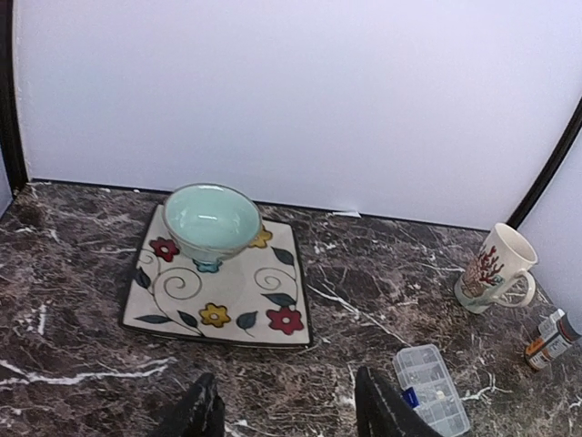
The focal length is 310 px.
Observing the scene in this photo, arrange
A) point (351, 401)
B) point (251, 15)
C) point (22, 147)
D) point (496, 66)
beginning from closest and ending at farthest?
point (351, 401) → point (251, 15) → point (22, 147) → point (496, 66)

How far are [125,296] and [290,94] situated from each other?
353 millimetres

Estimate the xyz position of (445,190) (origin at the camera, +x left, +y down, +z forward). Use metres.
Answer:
(-0.358, -0.064, 0.627)

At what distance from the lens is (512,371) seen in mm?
362

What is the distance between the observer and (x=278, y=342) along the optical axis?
313 mm

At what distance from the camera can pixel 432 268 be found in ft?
1.70

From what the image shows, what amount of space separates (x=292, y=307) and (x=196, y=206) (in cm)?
17.3

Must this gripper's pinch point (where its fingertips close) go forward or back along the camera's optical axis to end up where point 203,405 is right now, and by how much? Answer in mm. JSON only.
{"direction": "back", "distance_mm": 23}

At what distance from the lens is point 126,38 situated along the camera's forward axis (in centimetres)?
33.9

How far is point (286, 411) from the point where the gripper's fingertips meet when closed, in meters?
0.22

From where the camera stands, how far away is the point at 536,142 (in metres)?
0.58

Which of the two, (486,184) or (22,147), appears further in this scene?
(486,184)

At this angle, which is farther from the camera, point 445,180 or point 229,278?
point 445,180

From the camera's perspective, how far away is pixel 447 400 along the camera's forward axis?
311mm

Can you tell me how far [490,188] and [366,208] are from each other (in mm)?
349

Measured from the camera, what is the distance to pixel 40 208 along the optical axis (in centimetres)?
36.8

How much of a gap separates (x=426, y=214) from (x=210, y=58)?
1.809 ft

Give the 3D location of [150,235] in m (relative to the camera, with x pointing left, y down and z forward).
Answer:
(0.171, 0.020, 0.377)

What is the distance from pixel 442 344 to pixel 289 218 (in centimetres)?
31.1

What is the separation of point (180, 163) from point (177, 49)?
18.2cm

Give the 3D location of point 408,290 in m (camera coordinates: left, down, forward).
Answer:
(-0.197, 0.112, 0.455)

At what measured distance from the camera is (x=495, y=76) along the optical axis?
1.511ft

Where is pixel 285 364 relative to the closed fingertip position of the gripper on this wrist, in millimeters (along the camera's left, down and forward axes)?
(1, 102, 219)

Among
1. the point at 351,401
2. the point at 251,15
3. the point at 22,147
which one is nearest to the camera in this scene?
the point at 351,401

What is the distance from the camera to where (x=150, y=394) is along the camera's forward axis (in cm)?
24.3

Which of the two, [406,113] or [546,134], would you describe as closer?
[406,113]

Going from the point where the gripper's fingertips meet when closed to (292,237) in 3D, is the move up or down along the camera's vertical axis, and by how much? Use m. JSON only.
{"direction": "up", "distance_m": 0.029}
